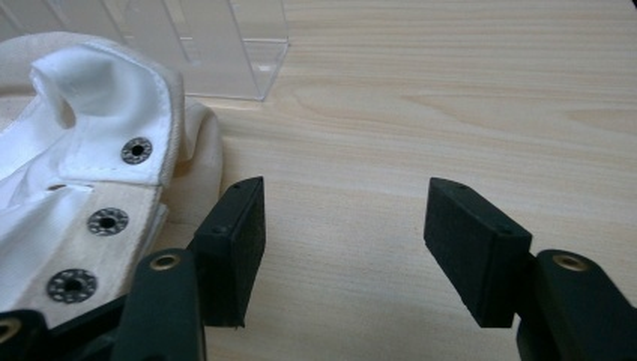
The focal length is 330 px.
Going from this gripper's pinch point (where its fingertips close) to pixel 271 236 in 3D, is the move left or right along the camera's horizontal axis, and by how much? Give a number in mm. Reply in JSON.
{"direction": "left", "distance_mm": 31}

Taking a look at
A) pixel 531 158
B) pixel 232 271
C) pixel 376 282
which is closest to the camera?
pixel 232 271

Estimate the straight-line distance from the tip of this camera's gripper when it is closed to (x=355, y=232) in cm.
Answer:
4.4

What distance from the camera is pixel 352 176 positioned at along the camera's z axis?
16.9 centimetres

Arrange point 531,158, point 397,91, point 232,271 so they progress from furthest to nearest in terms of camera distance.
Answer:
point 397,91, point 531,158, point 232,271

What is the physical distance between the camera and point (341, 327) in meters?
0.13

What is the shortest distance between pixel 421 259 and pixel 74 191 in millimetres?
128

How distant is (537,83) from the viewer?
0.19 meters

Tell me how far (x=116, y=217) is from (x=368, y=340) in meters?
0.10

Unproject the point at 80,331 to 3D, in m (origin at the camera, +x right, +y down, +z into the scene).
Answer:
(-0.040, 0.026, 0.055)

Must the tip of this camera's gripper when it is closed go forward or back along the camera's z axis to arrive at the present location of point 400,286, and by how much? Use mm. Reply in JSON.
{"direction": "forward", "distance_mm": 23}

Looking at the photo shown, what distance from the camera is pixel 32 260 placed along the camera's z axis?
3.00 inches

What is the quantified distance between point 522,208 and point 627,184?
0.05 m

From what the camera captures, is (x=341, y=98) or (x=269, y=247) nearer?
(x=269, y=247)

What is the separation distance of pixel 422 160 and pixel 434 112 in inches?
1.42

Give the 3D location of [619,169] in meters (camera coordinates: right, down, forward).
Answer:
(0.143, -0.005, 0.153)

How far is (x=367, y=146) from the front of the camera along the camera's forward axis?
0.587ft

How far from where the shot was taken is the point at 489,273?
70 millimetres

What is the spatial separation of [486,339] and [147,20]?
0.22 metres

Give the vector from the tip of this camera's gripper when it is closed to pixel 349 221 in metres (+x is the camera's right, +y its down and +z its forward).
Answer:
(0.006, 0.013, 0.042)

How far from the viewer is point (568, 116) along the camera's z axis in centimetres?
17.4

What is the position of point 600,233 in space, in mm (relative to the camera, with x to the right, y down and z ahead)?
(120, 23, 137)

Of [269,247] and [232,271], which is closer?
[232,271]

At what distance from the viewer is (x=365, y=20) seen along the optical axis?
250mm

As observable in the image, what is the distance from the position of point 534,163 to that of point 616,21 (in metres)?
0.14

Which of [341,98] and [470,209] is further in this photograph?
[341,98]

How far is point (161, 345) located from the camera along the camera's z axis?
0.149 ft
